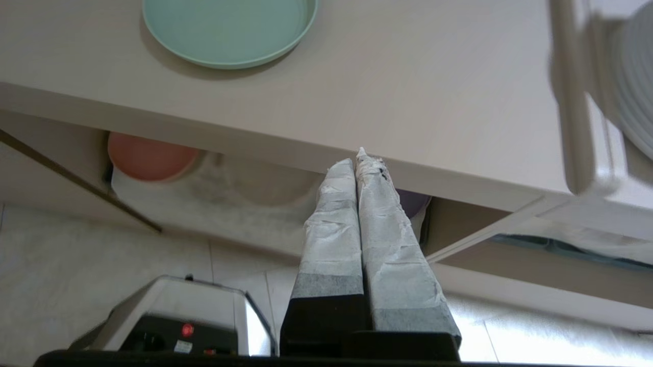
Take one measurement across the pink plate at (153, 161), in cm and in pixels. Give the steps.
Physical span ~ 17.5 cm
Edges: (107, 152), (188, 168)
Apparent span = sqrt((188 - 107)**2 + (168 - 152)**2) = 83 px
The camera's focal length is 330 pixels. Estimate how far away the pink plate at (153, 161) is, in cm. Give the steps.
Depth = focal length * physical span / apparent span = 330 * 17.5 / 83 = 69.6 cm
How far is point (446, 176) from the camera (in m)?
0.340
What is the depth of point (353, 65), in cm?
36.5
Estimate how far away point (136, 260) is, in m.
1.092
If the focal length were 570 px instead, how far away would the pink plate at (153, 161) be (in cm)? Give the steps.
Depth = focal length * physical span / apparent span = 570 * 17.5 / 83 = 120.2 cm
